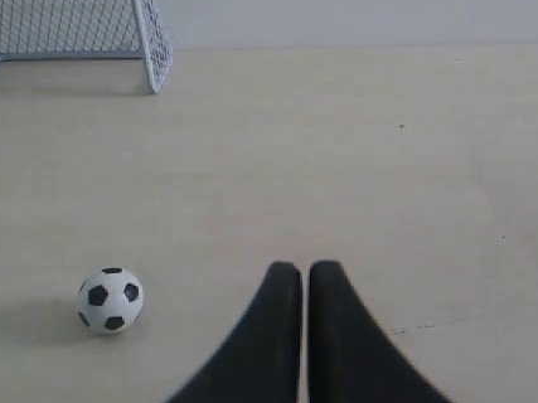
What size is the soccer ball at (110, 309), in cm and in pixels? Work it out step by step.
True size ≈ 3.5 cm
Edge pixels: (110, 267), (110, 333)
Apparent size = 333 − 267 = 66 px
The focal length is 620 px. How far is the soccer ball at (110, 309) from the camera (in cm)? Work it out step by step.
Distance = focal length × true size / apparent size = 620 × 3.5 / 66 = 32.9 cm
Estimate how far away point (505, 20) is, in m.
0.664
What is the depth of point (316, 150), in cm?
51.0
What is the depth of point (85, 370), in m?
0.335
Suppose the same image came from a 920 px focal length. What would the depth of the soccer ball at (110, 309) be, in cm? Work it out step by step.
Distance = focal length × true size / apparent size = 920 × 3.5 / 66 = 48.8 cm
